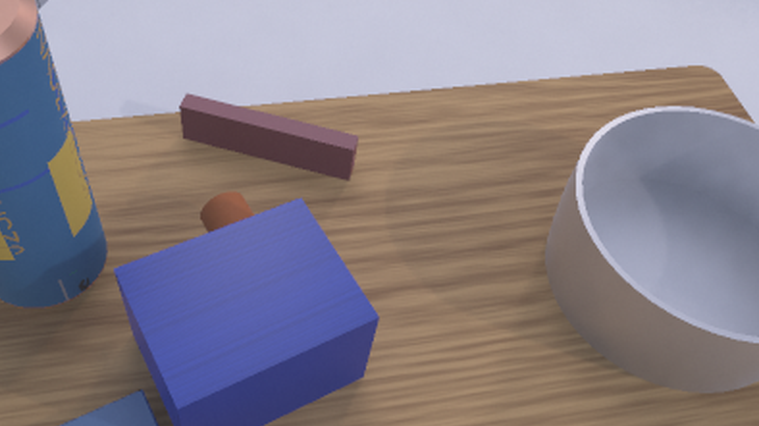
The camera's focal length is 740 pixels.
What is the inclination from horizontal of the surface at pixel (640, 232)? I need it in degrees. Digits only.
0

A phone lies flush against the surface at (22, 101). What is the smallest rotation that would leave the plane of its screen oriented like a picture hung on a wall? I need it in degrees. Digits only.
0

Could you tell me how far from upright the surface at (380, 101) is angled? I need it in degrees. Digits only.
89

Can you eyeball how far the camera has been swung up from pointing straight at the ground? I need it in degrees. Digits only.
38

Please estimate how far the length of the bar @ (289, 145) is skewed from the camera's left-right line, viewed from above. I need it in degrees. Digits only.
13

